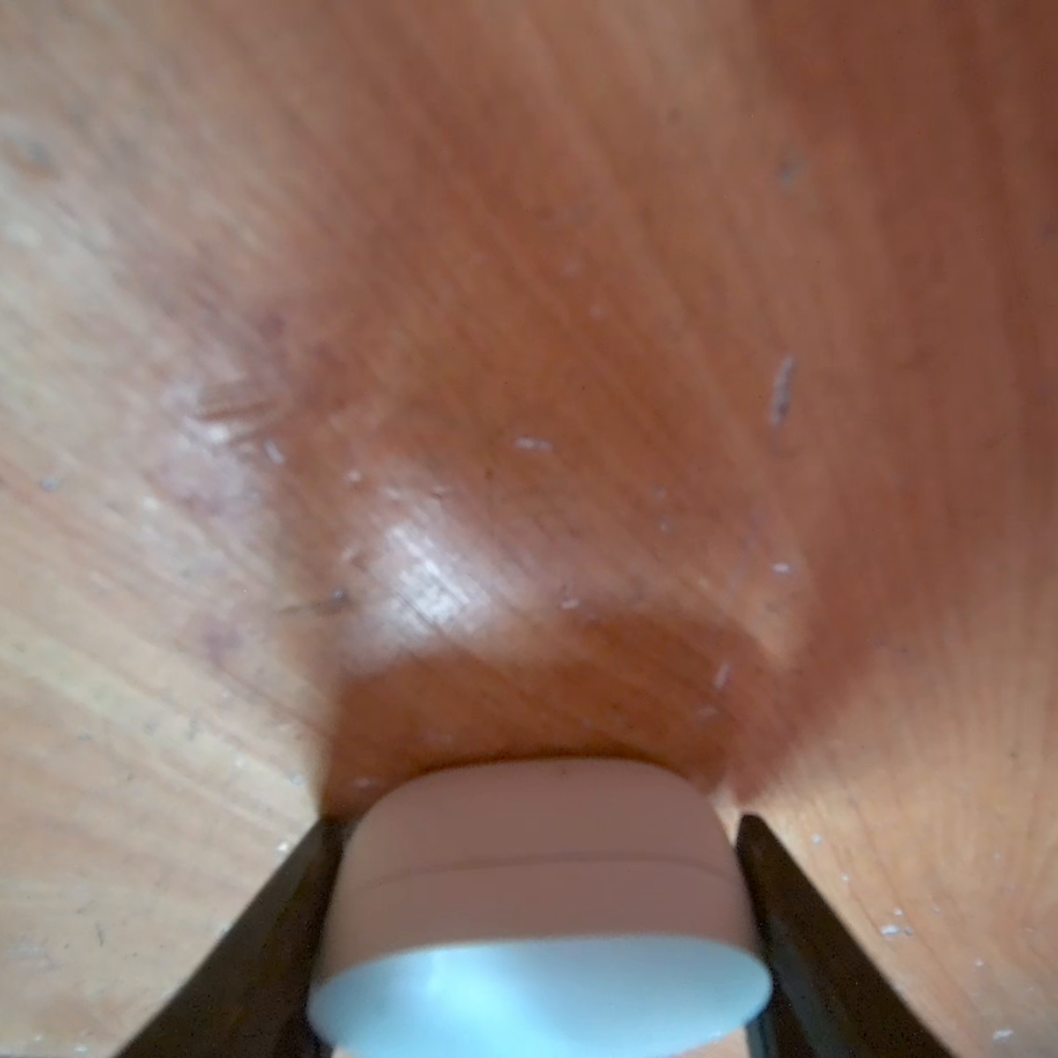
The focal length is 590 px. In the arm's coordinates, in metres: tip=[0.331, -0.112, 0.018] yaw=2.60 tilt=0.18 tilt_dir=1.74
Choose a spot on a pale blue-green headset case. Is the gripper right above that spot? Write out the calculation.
Pale blue-green headset case: at (539, 878)
Spot straight below the gripper: (535, 847)
Gap right in the image ≈ -0.001 m
Gap up in the image ≈ 0.024 m, after correcting for the viewing angle (in raw pixels, the point is below the landing spot)
Image right, in the arm's axes = (cos(yaw), sin(yaw)) = (cos(2.60), sin(2.60)) = (-0.857, 0.516)
Image up, in the arm's axes = (-sin(yaw), cos(yaw)) = (-0.516, -0.857)
Move = gap right · image right + gap up · image up = -0.001 · (-0.857, 0.516) + 0.024 · (-0.516, -0.857) = (-0.012, -0.021) m
Goal = tip + move = (0.331, -0.112) + (-0.012, -0.021) = (0.319, -0.133) m
Length of the move = √((-0.012)² + (-0.021)²) = 0.024 m
Lined up (within 0.02 m)? 0.024 ≥ 0.02, so no
